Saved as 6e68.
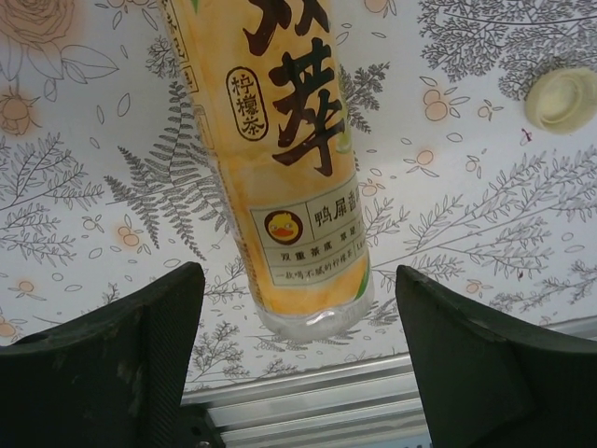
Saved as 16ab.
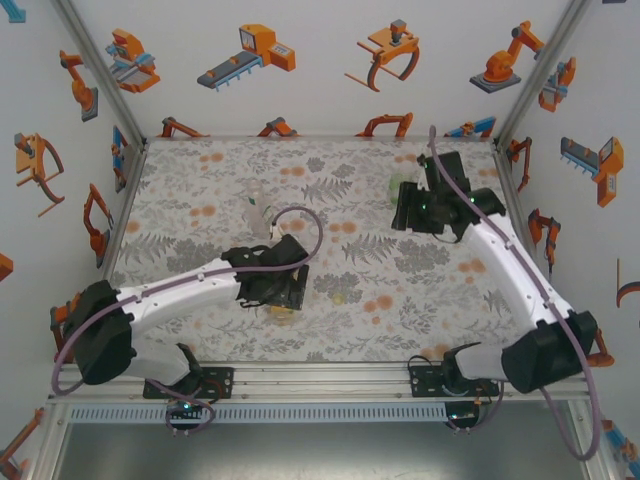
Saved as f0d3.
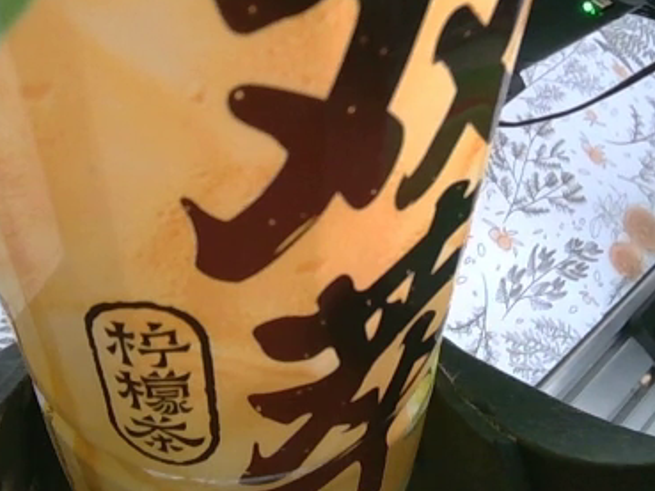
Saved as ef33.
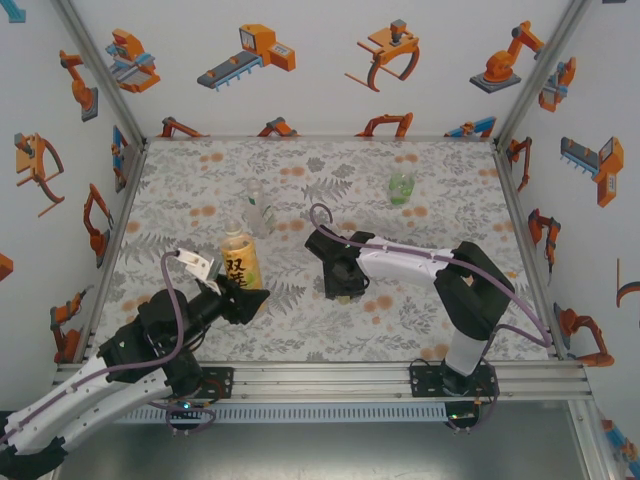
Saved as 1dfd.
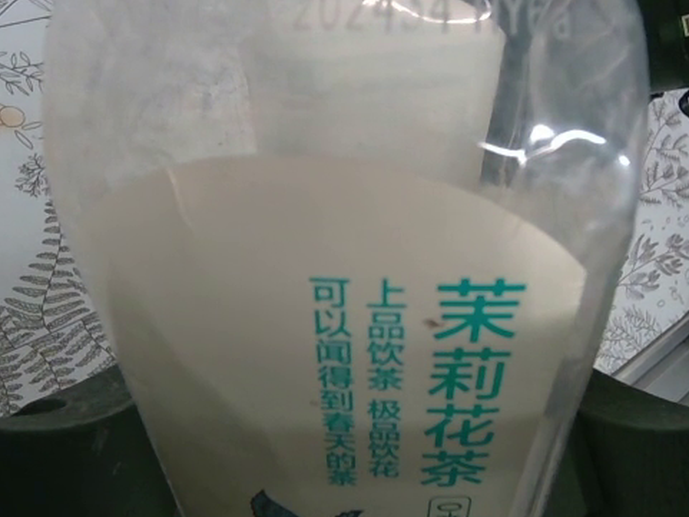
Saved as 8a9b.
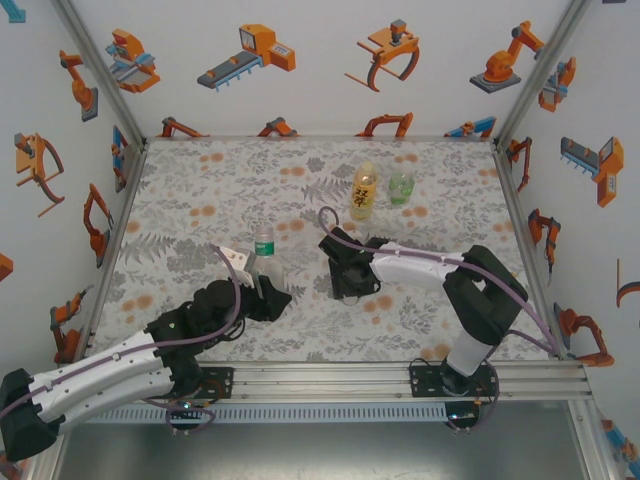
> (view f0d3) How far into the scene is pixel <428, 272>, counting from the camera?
About 7.3 cm.
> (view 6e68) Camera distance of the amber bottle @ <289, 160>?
About 13.1 cm.
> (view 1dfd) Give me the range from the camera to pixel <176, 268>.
About 6.3 cm.
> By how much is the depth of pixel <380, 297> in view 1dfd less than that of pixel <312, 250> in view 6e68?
8.7 cm.
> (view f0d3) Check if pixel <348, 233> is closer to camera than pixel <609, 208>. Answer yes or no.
Yes.
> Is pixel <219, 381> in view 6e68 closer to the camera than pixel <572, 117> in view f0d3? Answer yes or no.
Yes.
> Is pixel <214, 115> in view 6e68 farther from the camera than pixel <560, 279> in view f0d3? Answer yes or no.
No.
